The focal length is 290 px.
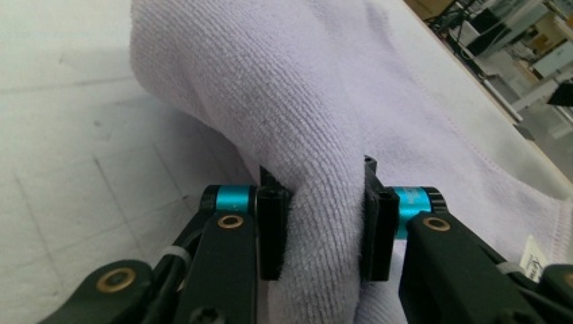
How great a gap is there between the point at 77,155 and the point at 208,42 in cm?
5.8

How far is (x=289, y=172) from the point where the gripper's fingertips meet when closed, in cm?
3.7

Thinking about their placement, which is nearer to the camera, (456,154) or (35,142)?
(35,142)

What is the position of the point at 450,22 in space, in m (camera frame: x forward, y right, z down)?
(2.534, 1.426, -1.219)

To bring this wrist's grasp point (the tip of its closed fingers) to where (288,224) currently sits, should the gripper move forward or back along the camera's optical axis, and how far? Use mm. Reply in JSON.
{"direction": "back", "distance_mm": 37}

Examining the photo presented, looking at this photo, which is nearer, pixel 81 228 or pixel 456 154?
pixel 81 228

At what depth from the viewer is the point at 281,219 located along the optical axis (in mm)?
74

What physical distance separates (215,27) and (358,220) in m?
0.063

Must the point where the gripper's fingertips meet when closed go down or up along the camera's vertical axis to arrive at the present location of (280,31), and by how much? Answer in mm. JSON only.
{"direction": "up", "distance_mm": 44}

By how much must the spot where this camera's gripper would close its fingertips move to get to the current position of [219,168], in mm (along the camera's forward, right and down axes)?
(4, -36, -5)

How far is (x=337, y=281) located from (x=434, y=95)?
252 mm

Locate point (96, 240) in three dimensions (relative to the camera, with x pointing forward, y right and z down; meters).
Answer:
(0.084, -0.055, 0.023)

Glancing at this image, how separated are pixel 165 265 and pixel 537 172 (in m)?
0.376

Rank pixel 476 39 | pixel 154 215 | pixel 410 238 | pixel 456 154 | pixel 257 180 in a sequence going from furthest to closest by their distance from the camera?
pixel 476 39, pixel 456 154, pixel 257 180, pixel 154 215, pixel 410 238

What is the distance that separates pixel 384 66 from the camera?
24.0 cm

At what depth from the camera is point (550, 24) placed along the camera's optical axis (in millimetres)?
3086

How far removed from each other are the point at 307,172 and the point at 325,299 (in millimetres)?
32

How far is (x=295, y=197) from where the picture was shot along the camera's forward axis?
0.077 m

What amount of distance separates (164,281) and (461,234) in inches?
2.55

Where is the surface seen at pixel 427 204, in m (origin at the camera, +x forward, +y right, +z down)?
(0.080, 0.039, 0.012)

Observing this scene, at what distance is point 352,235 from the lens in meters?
0.076

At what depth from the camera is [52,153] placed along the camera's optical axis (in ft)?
0.296

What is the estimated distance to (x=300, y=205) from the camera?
3.00 inches

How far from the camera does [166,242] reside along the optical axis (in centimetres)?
9.3

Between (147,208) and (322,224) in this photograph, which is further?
(147,208)

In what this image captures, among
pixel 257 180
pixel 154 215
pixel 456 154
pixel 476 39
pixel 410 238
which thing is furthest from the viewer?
pixel 476 39

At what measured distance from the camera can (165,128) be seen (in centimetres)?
11.5
